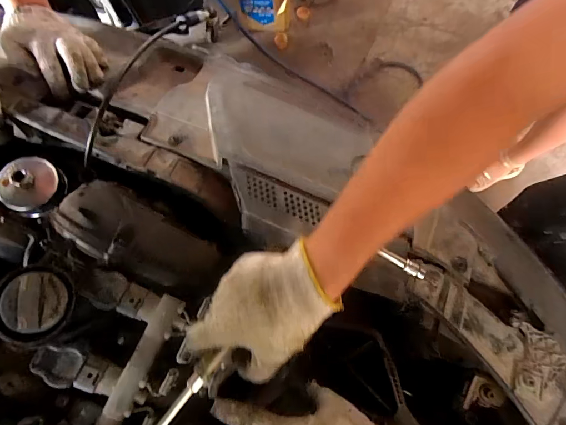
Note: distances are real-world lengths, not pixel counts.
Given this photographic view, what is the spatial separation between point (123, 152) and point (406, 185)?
15.72 inches

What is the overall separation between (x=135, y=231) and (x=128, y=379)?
167 mm

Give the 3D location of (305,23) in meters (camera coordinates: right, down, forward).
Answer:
(0.093, -0.791, 1.484)

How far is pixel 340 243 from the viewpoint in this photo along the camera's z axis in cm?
28.0

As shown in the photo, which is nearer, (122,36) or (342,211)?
(342,211)

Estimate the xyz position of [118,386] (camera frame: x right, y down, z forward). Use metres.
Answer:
(-0.180, 0.191, 0.378)

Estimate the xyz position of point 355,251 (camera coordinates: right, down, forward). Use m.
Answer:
(0.058, 0.031, 0.281)

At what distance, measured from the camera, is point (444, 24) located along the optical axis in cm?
145.4

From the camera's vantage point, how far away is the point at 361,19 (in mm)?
1437

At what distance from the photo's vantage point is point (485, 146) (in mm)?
274

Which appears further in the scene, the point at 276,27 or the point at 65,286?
the point at 276,27

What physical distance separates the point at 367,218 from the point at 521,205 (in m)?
0.48

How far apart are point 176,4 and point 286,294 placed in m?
1.41

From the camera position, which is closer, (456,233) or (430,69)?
(456,233)

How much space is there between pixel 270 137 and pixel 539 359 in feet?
1.40

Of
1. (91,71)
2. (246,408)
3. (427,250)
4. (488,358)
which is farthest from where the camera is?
(91,71)

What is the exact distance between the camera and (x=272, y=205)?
43.6 cm

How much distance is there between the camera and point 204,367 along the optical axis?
31.5cm

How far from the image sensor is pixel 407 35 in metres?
1.43

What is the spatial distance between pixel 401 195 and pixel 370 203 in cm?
2.5

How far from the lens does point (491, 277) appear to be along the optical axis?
45.1 centimetres

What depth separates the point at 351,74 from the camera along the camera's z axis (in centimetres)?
135.6

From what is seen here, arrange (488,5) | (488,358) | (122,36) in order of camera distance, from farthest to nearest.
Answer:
(488,5), (122,36), (488,358)
